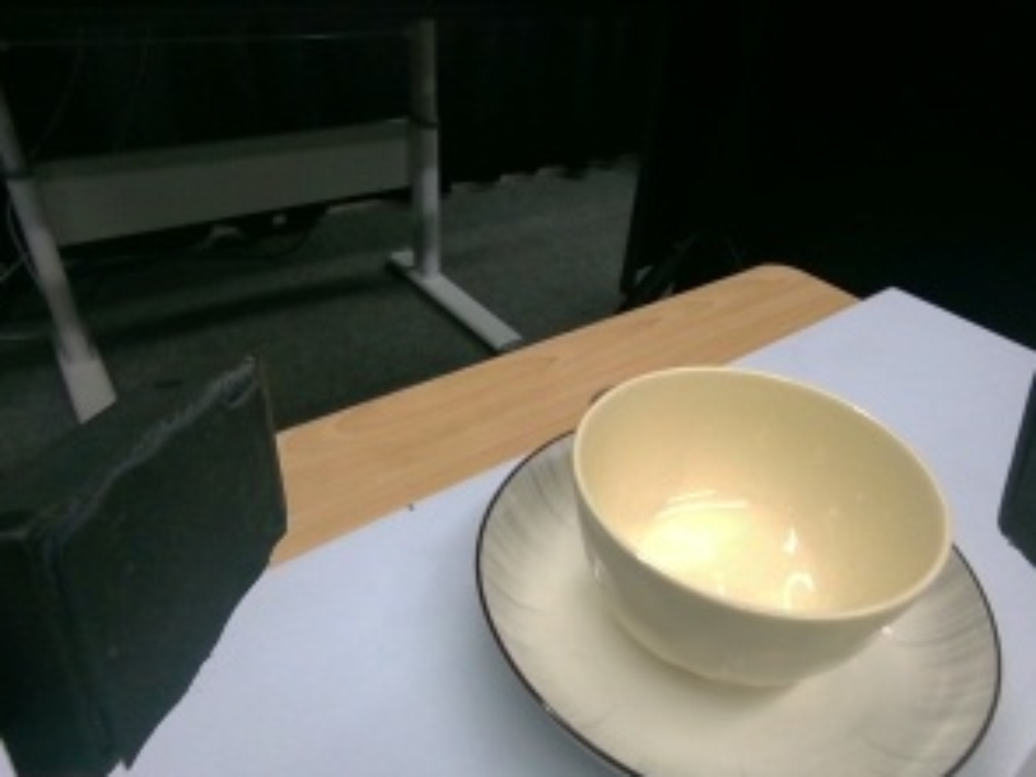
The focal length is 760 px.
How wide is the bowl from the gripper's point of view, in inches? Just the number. 4.5
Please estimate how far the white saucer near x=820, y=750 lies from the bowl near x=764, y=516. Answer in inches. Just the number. 3.7
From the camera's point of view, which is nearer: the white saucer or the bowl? white saucer
